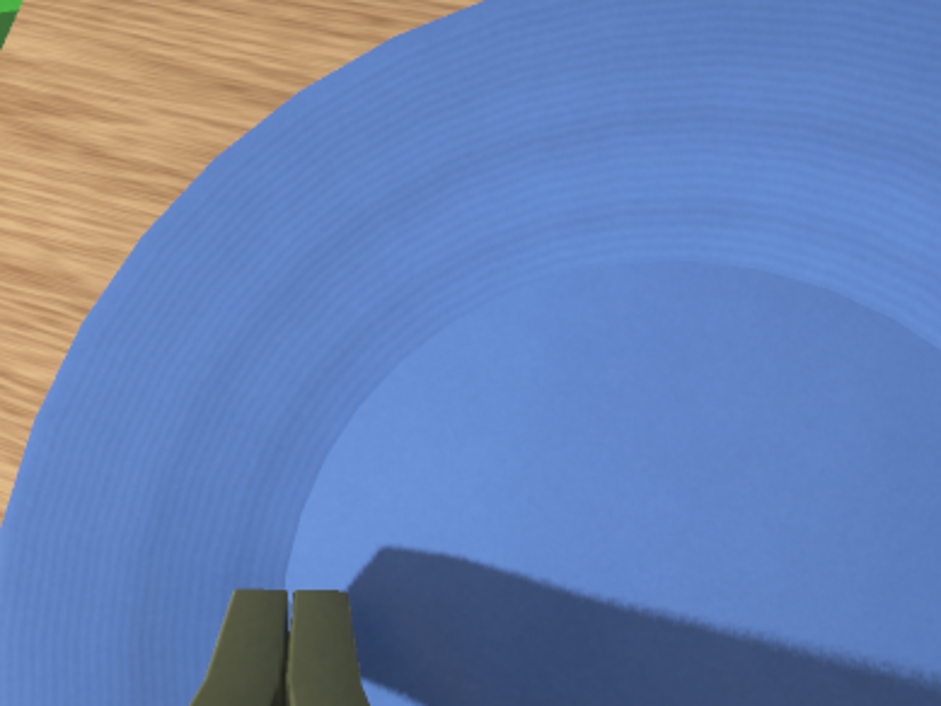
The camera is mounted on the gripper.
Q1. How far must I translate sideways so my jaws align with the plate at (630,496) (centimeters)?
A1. 5.9 centimeters right

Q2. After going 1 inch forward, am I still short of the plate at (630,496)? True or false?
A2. False

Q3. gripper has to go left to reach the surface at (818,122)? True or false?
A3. False

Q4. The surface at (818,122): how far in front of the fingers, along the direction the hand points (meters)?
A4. 0.044 meters

